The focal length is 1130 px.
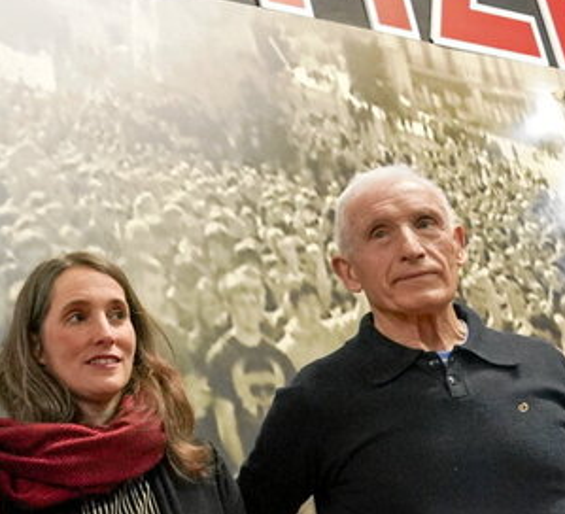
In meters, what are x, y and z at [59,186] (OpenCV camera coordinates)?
(-0.41, -0.13, 2.07)

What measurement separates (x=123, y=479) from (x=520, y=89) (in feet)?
5.88

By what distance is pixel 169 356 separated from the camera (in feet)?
6.60

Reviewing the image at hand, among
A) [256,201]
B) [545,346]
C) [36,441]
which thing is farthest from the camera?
[256,201]

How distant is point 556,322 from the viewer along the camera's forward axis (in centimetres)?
267

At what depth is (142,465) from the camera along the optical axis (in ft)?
5.07

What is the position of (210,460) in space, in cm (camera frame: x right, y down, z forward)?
(-10, 29, 163)

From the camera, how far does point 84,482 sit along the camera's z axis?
1487 mm

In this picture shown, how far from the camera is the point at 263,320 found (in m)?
2.23

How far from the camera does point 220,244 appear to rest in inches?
87.7

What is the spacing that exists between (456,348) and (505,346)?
3.5 inches

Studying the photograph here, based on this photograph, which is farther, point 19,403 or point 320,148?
point 320,148

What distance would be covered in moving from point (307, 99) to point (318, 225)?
0.98 feet

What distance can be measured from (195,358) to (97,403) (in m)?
0.49

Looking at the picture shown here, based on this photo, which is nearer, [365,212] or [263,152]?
[365,212]

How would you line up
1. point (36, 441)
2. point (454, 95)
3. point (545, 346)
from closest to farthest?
point (36, 441) < point (545, 346) < point (454, 95)

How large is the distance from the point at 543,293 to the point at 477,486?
115cm

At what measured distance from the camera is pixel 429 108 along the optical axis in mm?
2719

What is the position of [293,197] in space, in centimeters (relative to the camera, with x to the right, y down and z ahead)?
(2, -12, 238)

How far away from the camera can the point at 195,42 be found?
239 cm

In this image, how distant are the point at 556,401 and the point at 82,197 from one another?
2.98 feet

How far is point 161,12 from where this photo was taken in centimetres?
237

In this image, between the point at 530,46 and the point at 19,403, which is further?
the point at 530,46
